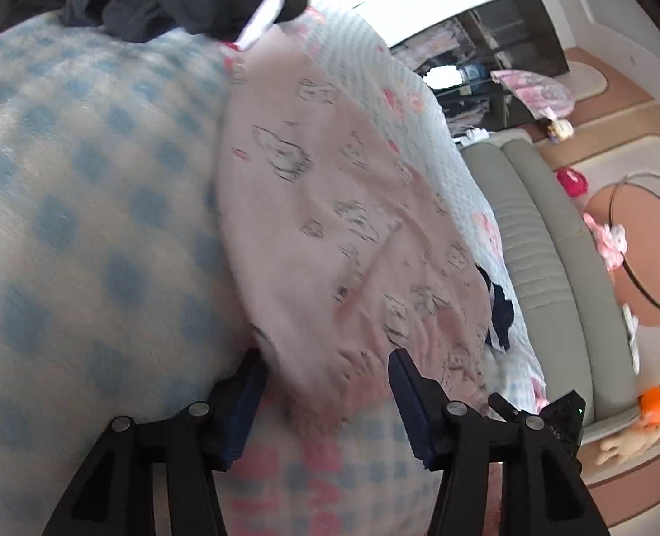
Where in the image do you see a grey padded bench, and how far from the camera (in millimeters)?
(544, 254), 893 millimeters

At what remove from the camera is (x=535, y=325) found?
783mm

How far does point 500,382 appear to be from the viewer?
436mm

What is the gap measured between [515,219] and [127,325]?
4.331ft

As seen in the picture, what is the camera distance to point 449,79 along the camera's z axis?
167.8 cm

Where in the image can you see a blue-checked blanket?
(83, 209)

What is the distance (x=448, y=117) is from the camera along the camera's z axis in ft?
6.315

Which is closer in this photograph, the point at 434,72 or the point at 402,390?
the point at 402,390

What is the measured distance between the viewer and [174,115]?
110 millimetres

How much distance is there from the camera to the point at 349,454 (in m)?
0.123

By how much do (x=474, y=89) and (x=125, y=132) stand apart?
7.953 ft

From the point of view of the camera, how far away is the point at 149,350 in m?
0.072

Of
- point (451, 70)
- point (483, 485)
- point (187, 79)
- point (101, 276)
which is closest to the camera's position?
point (483, 485)

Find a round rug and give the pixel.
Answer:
(638,244)

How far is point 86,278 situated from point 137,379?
35 millimetres

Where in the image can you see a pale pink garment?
[332,219]

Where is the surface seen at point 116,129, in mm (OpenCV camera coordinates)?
(-88, -60, 81)

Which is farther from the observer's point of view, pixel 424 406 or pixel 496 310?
pixel 496 310

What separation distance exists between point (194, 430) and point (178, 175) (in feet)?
0.322

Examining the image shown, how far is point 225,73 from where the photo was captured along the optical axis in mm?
159

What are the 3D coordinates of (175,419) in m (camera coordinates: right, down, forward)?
(-0.044, 0.043, 0.062)
